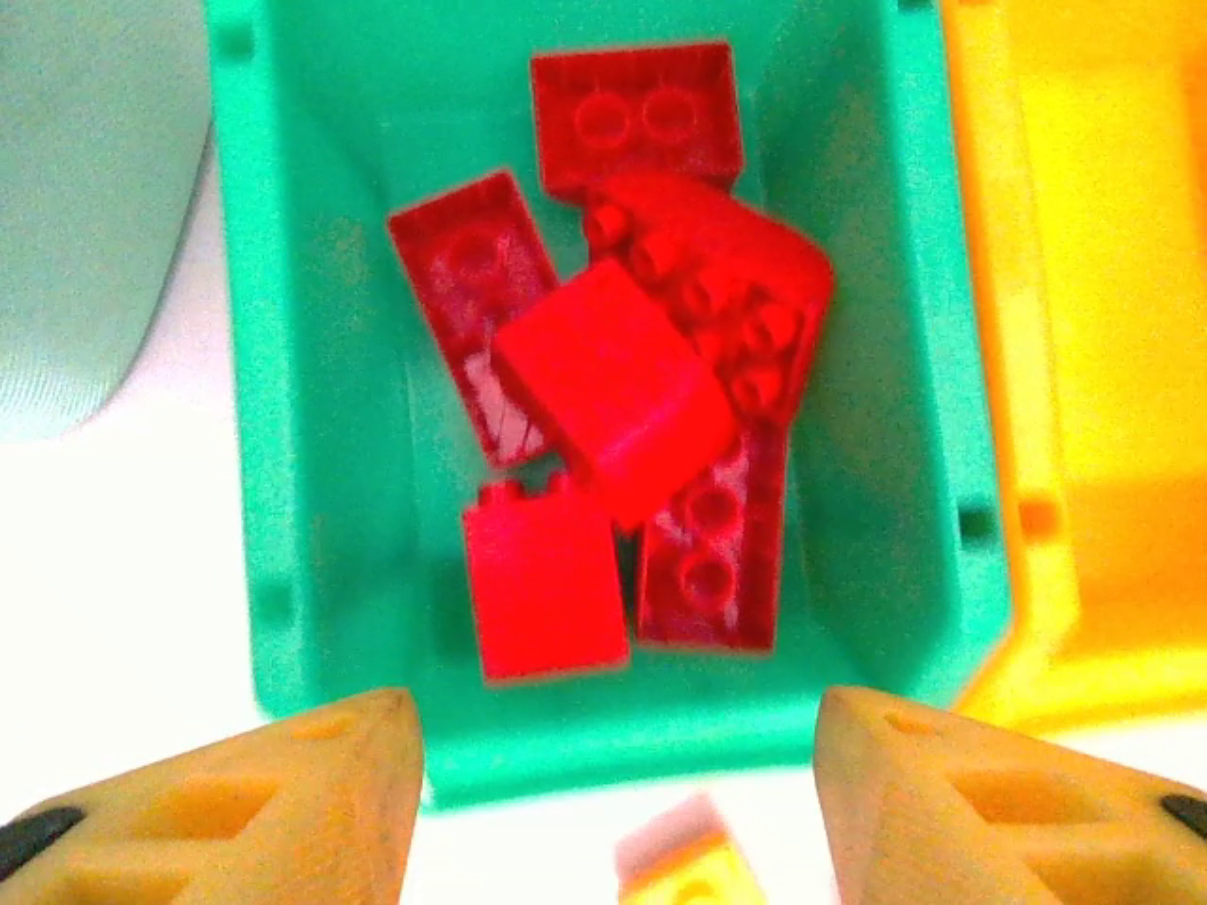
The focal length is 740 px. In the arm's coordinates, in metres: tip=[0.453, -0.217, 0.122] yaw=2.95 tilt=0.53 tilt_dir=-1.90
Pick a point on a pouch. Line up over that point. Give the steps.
Pouch: at (85, 208)
Going straight down, the gripper lands at: (593, 639)
Error right in the picture ≈ -0.103 m
Error up in the picture ≈ 0.092 m
Picture right, in the arm's axes = (cos(yaw), sin(yaw)) = (cos(2.95), sin(2.95)) = (-0.982, 0.190)
Picture up, in the arm's axes = (-sin(yaw), cos(yaw)) = (-0.190, -0.982)
Move = error right * picture right + error up * picture up = -0.103 * (-0.982, 0.190) + 0.092 * (-0.190, -0.982) = (0.084, -0.110) m
Target = tip + move = (0.453, -0.217) + (0.084, -0.110) = (0.537, -0.327) m
Distance to move = sqrt(0.084^2 + (-0.110)^2) = 0.138 m
Lined up before moving (within 0.02 m)? 0.138 >= 0.02, so no
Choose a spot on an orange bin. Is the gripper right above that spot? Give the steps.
Orange bin: at (1094, 340)
Going straight down, the gripper lands at: (593, 639)
Error right in the picture ≈ 0.138 m
Error up in the picture ≈ 0.072 m
Picture right, in the arm's axes = (cos(yaw), sin(yaw)) = (cos(2.95), sin(2.95)) = (-0.982, 0.190)
Picture up, in the arm's axes = (-sin(yaw), cos(yaw)) = (-0.190, -0.982)
Move = error right * picture right + error up * picture up = 0.138 * (-0.982, 0.190) + 0.072 * (-0.190, -0.982) = (-0.149, -0.044) m
Target = tip + move = (0.453, -0.217) + (-0.149, -0.044) = (0.304, -0.261) m
Distance to move = sqrt((-0.149)^2 + (-0.044)^2) = 0.155 m
Lined up (within 0.02 m)? 0.155 >= 0.02, so no
